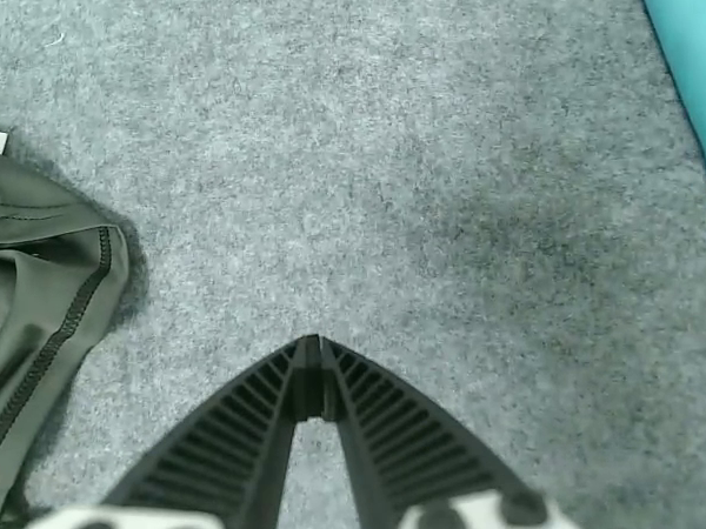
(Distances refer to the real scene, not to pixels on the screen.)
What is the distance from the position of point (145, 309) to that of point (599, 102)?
23.1 centimetres

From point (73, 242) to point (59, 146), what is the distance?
0.054m

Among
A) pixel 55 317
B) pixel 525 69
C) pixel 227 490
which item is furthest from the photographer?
pixel 525 69

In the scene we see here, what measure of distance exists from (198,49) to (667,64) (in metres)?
0.223

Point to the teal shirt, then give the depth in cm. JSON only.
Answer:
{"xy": [694, 71], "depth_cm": 22.5}

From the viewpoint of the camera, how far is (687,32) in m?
0.225

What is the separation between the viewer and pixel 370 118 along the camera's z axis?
253 millimetres

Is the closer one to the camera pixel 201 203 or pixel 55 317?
pixel 55 317

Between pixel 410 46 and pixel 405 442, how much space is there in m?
0.214

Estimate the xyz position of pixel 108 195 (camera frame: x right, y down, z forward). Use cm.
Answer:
(-12.0, -3.4, 26.1)

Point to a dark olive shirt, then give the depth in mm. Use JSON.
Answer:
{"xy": [25, 316], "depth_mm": 221}

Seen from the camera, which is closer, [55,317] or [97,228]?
[55,317]

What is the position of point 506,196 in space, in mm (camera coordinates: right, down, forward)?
(70, -31, 241)

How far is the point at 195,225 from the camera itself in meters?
0.256

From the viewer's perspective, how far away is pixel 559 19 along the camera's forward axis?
24.8 centimetres

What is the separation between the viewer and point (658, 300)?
229 millimetres

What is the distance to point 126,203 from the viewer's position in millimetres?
260

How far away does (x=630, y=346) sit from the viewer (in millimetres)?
228

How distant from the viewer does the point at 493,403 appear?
231mm
